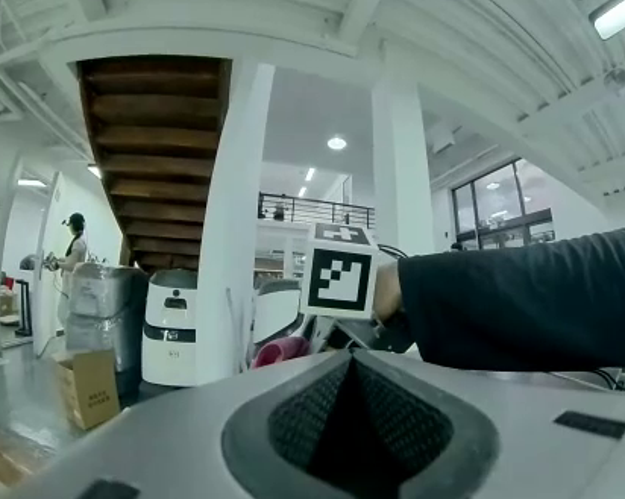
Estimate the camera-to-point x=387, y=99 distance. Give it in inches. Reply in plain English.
That's 47.1 inches.

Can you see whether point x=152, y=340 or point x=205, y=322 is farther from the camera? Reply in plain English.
That would be point x=152, y=340.

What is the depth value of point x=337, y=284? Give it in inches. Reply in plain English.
Its depth is about 7.8 inches.

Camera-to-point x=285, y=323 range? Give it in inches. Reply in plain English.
54.0 inches from the camera.

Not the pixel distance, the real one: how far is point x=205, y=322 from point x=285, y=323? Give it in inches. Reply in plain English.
roughly 19.0 inches

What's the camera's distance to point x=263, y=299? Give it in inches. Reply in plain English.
Depth: 57.0 inches.

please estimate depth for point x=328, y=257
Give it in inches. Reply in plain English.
Roughly 7.7 inches from the viewpoint.

